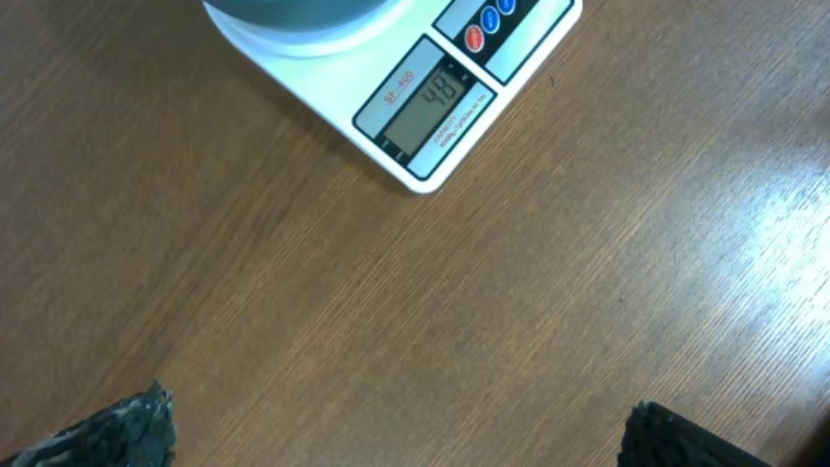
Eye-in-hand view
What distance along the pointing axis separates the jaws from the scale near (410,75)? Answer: About 22.8 cm along the axis.
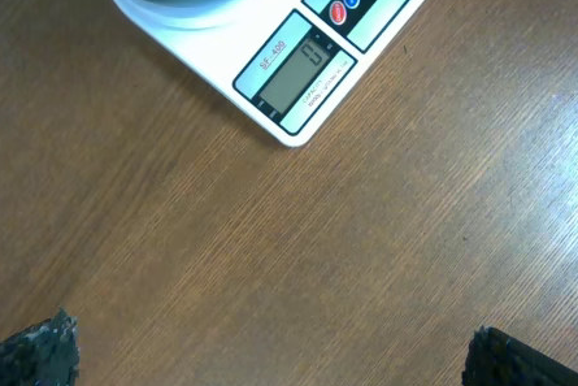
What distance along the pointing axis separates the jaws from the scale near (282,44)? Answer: About 22.8 cm along the axis.
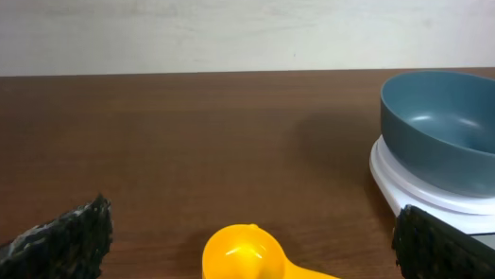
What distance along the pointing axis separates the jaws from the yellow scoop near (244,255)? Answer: About 10.0 cm along the axis.
